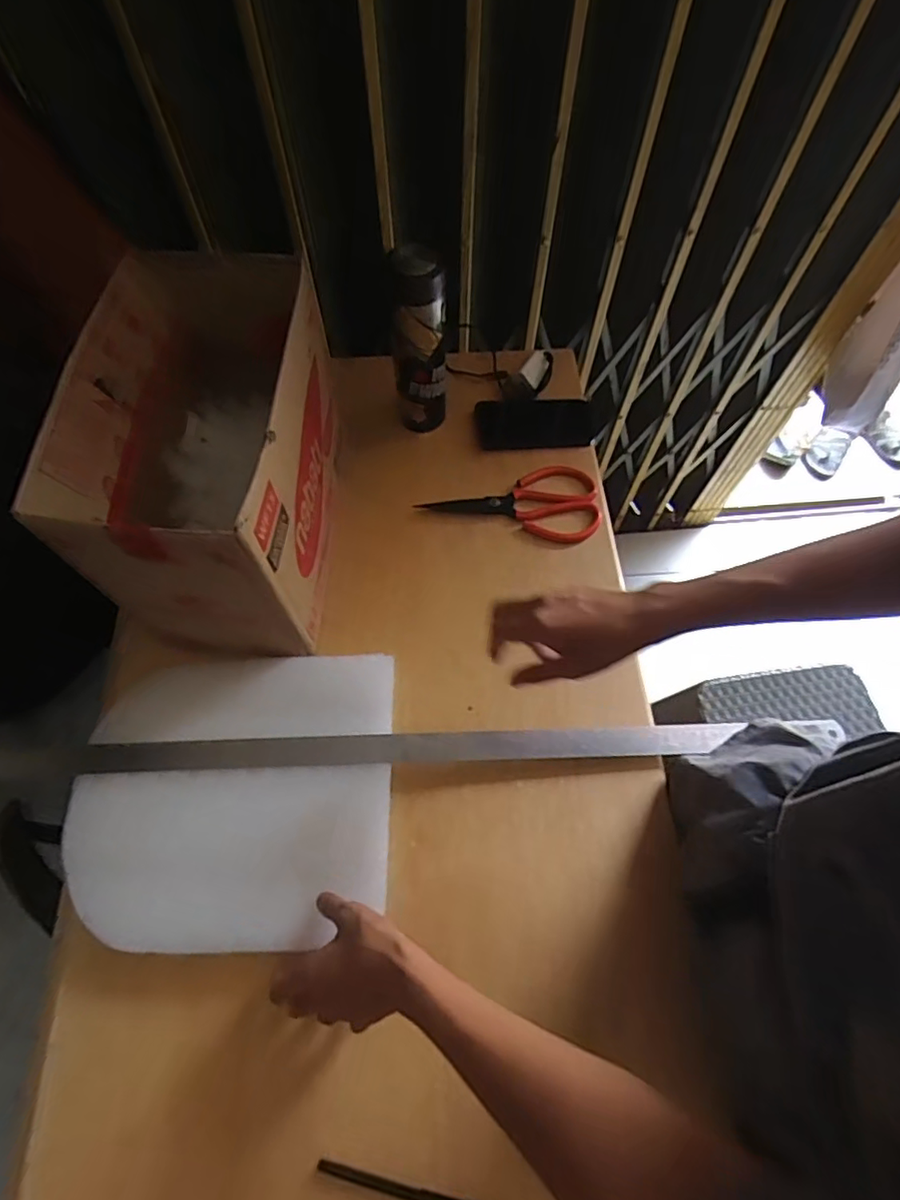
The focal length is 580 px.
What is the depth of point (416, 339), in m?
0.676
